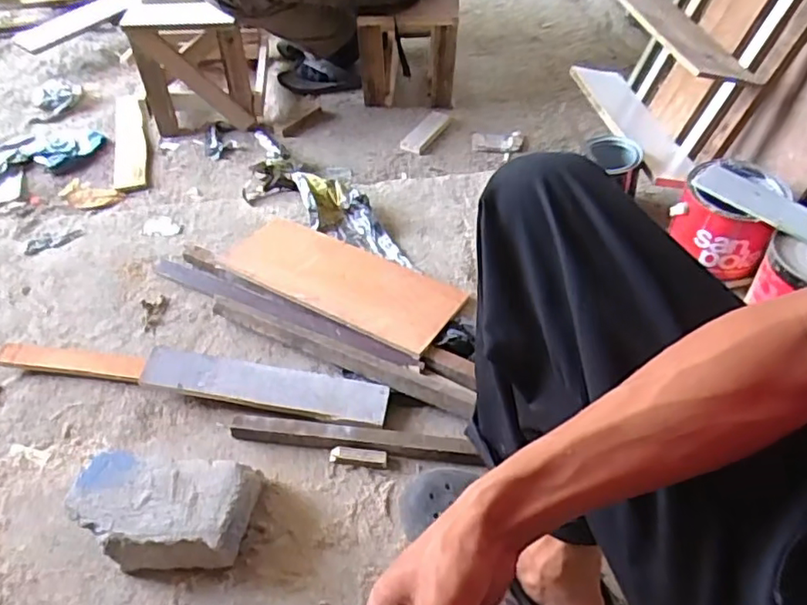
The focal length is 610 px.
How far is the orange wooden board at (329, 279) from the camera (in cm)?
103.3
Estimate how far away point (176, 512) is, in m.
0.718
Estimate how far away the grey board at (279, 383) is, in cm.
87.7
